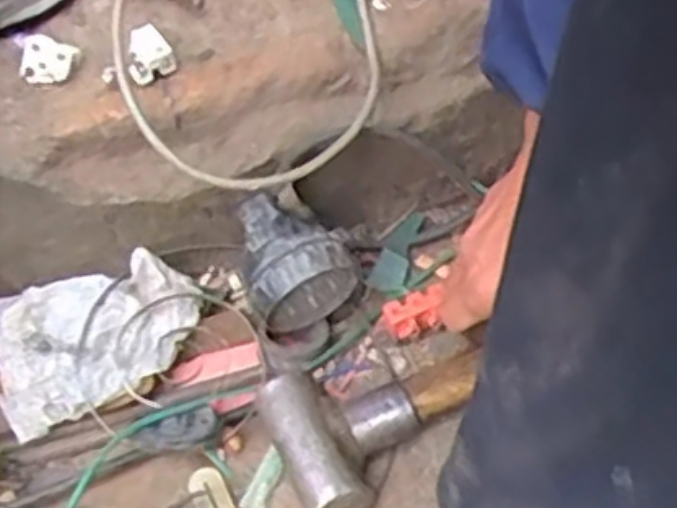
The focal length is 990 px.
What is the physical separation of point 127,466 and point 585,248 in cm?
43.7

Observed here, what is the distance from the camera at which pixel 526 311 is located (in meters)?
0.25

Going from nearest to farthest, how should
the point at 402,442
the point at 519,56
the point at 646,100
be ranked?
1. the point at 646,100
2. the point at 519,56
3. the point at 402,442

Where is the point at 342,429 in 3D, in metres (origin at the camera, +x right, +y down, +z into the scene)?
(0.002, 0.103, 0.578)

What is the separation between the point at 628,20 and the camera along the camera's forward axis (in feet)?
0.70

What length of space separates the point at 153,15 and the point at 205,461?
0.987ft

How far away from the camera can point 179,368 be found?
2.077ft

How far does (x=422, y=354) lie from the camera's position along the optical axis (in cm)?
64.8

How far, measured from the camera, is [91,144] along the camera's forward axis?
0.62 m

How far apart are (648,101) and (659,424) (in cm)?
9.7

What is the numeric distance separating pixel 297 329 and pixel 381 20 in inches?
8.28

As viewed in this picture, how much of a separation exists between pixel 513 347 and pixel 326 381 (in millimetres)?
389

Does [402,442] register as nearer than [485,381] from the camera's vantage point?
No

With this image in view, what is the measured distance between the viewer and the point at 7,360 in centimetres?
63.1

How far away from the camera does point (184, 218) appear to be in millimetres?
655

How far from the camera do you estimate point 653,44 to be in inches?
8.36

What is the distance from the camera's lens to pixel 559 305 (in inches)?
9.56

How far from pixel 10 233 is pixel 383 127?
0.25 metres

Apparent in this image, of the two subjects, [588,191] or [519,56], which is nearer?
[588,191]

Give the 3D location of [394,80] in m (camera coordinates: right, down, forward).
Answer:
(0.037, -0.113, 0.650)

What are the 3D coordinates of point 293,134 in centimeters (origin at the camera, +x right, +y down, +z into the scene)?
(-2.9, -7.7, 64.1)

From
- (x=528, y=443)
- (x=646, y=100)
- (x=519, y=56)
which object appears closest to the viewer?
(x=646, y=100)

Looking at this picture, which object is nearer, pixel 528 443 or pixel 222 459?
pixel 528 443
